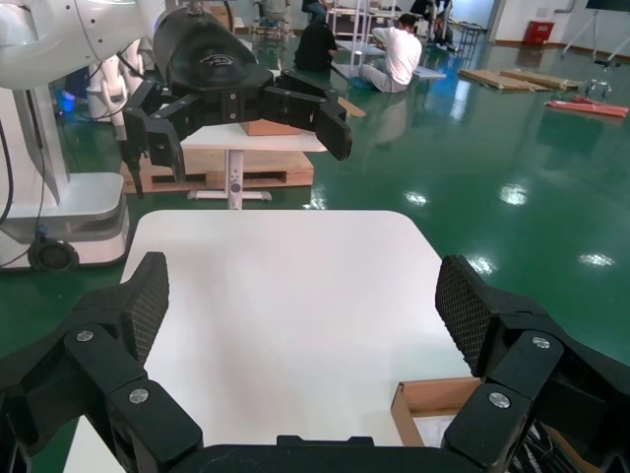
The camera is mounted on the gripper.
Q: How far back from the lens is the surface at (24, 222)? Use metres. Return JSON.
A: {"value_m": 1.474}
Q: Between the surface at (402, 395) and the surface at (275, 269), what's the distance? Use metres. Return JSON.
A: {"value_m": 0.321}
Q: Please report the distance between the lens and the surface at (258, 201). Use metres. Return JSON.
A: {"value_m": 2.179}
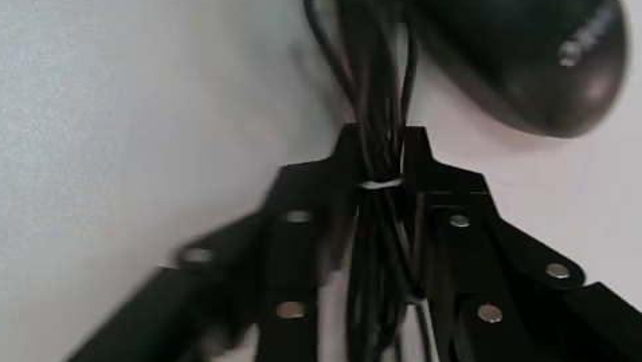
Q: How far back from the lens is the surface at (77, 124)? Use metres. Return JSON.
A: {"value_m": 0.169}
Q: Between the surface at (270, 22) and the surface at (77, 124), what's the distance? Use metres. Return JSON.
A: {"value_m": 0.065}
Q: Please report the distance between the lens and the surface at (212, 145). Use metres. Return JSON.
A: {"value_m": 0.179}
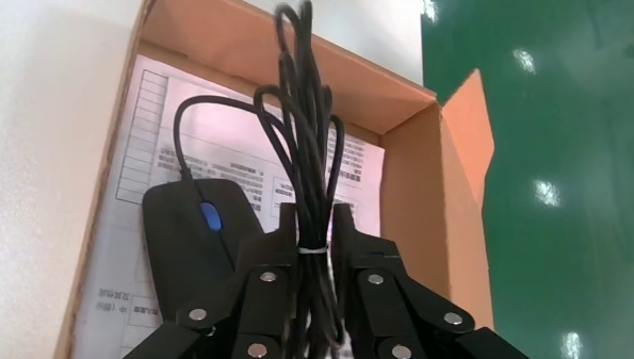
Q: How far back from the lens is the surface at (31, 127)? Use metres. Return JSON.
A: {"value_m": 0.207}
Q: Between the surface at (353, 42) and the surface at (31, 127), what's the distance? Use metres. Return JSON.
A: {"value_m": 0.201}
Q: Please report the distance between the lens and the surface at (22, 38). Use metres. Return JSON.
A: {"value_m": 0.216}
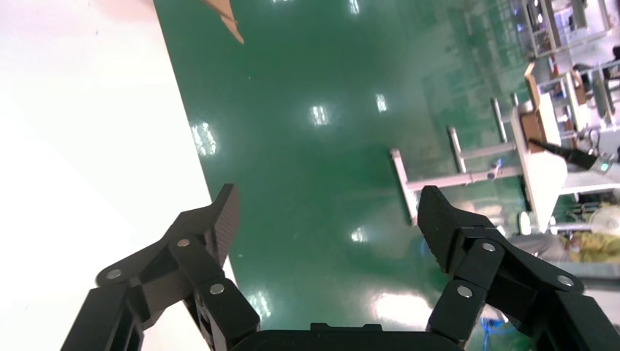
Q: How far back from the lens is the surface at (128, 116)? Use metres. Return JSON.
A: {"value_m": 0.329}
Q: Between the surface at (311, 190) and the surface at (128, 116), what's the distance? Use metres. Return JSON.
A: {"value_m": 1.014}
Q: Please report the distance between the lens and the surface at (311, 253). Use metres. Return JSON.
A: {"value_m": 1.276}
